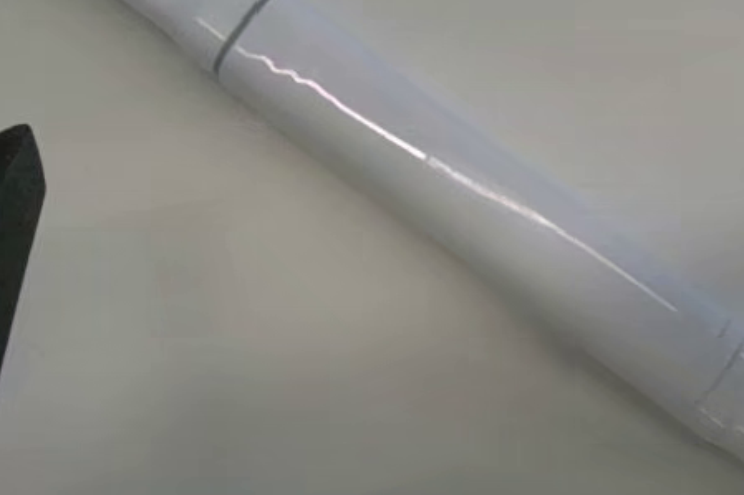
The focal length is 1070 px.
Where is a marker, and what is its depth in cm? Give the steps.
Pixel: (292, 65)
Edge pixels: (459, 256), (526, 163)
Apparent size = sqrt((526 - 459)^2 + (256 - 163)^2) = 115 px
Actual size: about 1.6 cm
Depth = focal length * actual size / apparent size = 1070 * 1.6 / 115 = 14.9 cm
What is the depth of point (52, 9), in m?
0.164
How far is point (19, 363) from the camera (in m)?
0.156
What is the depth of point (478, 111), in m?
0.158
